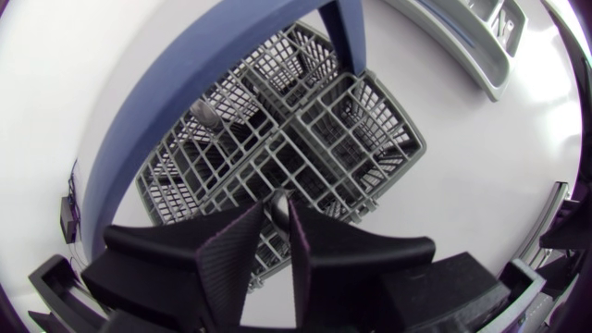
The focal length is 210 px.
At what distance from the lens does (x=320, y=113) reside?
0.430ft

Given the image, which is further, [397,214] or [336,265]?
[397,214]

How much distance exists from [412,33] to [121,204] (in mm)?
636

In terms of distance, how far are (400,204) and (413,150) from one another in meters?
0.13

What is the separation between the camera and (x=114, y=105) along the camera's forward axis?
0.39 m

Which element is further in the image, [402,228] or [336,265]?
[402,228]

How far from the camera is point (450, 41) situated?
16.8cm

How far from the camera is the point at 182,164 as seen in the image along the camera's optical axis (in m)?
0.16

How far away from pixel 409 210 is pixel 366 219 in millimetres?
54

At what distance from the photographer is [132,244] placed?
0.04 m

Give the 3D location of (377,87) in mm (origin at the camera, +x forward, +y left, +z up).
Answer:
(117, -56, 39)

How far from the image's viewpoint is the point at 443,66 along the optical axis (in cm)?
20.5

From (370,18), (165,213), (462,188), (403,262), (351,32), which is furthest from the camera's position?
(370,18)

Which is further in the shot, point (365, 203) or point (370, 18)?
point (370, 18)

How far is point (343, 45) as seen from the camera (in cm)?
9.4

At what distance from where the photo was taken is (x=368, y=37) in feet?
0.77

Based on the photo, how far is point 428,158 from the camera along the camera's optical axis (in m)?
0.21

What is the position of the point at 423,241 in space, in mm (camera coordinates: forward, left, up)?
(39, -32, -22)

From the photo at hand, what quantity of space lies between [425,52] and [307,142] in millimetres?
228

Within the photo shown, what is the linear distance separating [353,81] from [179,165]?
0.494 ft

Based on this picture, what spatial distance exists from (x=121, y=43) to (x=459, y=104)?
0.73m

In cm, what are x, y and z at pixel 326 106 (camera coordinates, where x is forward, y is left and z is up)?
(12.5, -2.4, 2.7)

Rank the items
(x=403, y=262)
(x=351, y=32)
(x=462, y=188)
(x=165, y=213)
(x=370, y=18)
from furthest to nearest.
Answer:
(x=370, y=18)
(x=462, y=188)
(x=165, y=213)
(x=351, y=32)
(x=403, y=262)
